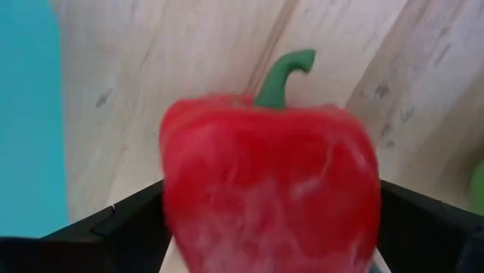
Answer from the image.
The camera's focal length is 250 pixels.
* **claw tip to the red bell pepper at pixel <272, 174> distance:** 0.041 m
